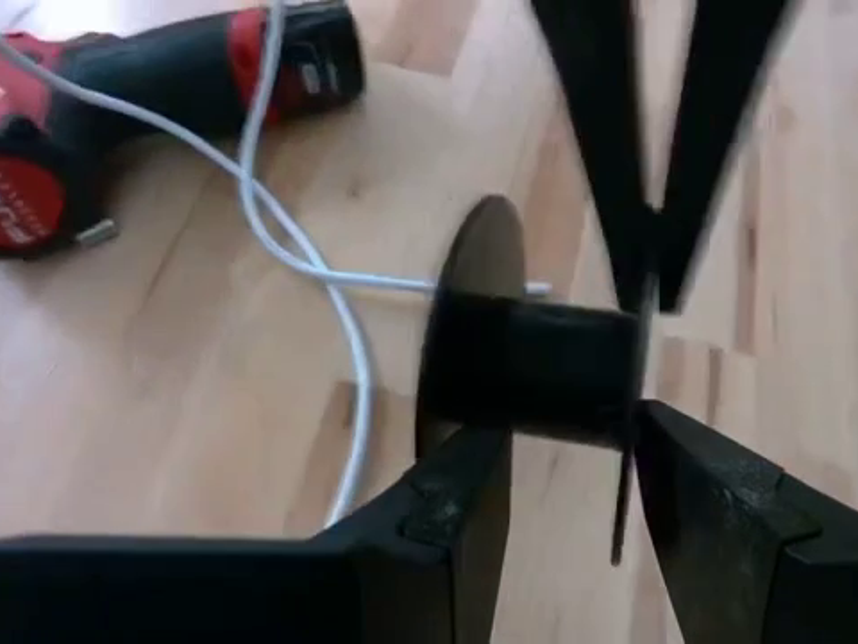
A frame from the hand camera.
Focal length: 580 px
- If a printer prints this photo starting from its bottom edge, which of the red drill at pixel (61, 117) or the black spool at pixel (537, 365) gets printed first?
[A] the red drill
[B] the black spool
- [B] the black spool
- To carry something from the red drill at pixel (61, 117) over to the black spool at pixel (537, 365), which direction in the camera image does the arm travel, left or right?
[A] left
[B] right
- [B] right
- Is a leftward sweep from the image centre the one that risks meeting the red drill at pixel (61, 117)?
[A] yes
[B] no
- [A] yes
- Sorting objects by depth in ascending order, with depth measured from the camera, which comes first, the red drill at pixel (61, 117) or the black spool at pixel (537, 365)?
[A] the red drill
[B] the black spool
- [B] the black spool
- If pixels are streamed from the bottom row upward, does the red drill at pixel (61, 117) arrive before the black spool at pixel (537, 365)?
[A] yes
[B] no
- [B] no
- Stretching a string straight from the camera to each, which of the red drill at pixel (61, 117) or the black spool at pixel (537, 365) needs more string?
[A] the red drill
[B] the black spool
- [A] the red drill
